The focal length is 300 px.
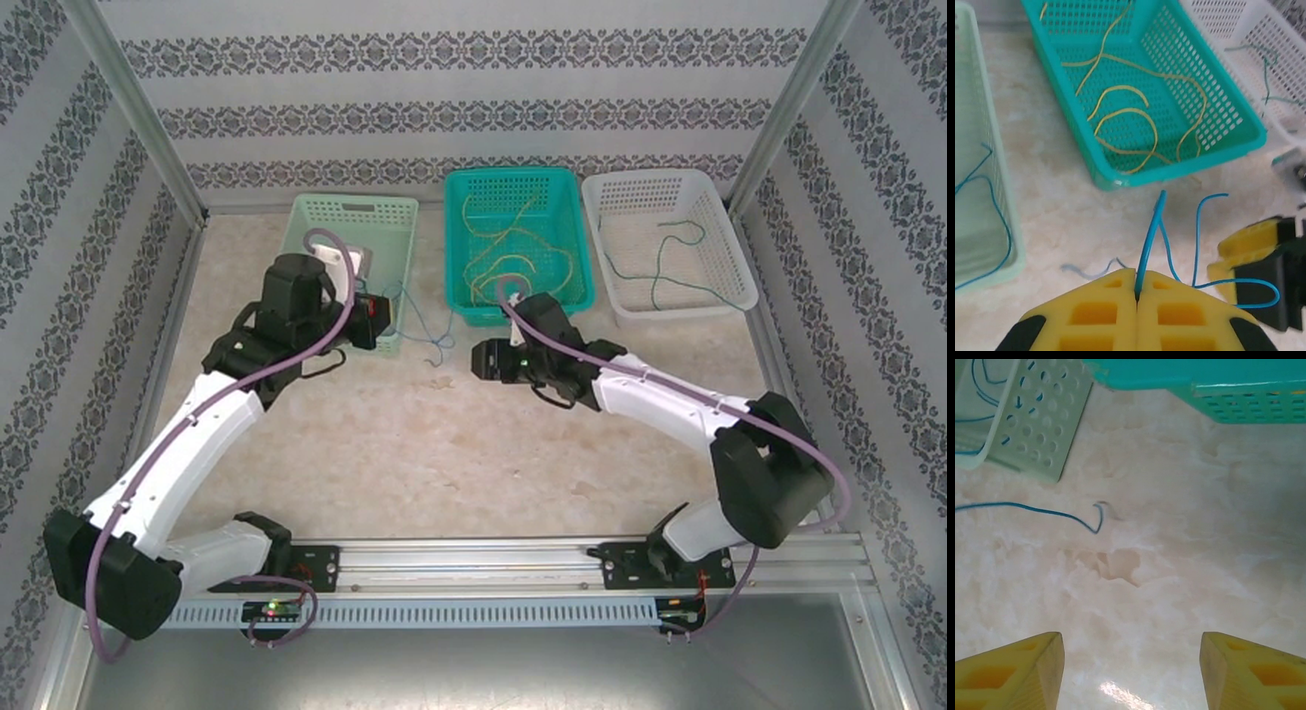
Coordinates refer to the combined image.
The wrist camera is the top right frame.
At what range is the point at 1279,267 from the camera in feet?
0.672

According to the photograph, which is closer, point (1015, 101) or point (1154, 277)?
point (1154, 277)

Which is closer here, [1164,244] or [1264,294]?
[1264,294]

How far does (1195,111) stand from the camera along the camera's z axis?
0.485m

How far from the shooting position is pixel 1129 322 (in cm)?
6.2

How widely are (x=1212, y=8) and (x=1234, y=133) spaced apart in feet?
1.031

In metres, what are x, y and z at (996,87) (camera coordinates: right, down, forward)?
(-0.189, -0.123, 0.417)

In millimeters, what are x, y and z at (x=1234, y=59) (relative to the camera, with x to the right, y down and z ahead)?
(233, -262, 661)

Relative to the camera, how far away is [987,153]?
1.196 ft

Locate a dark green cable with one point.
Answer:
(1266, 78)

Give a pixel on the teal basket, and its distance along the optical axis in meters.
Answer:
(1242, 144), 0.375 meters

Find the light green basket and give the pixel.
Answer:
(989, 220)

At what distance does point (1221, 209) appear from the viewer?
17.84 inches

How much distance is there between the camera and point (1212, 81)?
17.95 inches

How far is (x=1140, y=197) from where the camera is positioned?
0.414 meters

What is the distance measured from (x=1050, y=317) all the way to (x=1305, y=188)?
210 millimetres

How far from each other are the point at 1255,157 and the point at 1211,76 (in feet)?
0.591

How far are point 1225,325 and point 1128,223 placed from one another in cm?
33.1

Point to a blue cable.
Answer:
(1156, 224)

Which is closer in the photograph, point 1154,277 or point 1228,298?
point 1154,277

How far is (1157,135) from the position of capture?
46.9cm
